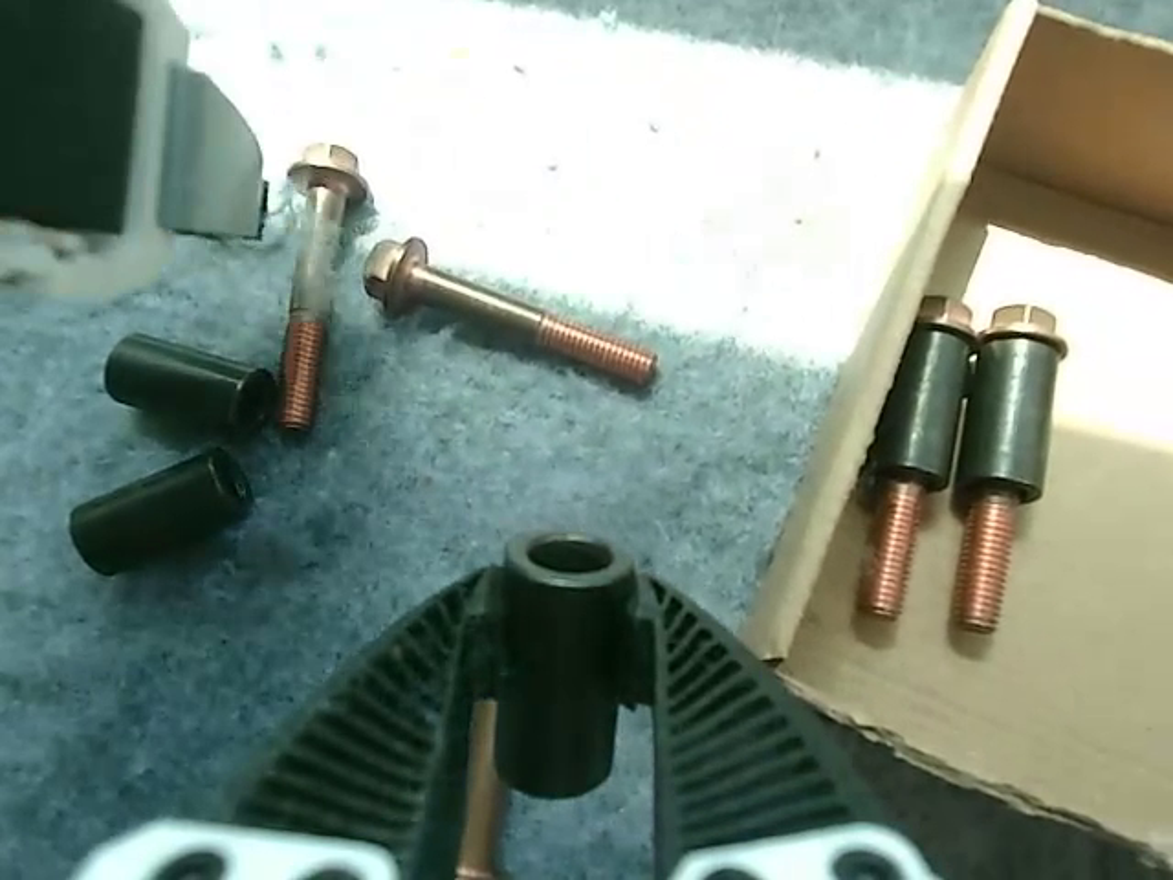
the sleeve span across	0.019 m
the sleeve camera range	0.113 m
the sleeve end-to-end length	0.037 m
